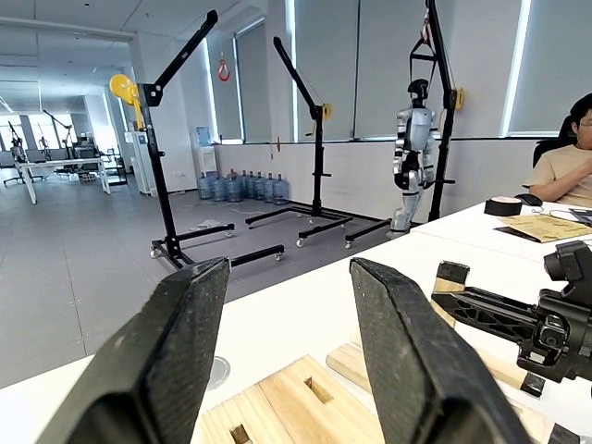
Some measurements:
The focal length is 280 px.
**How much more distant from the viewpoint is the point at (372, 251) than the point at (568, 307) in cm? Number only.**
50.8

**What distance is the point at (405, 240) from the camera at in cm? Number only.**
76.4

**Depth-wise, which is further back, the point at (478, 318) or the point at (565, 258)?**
point at (478, 318)

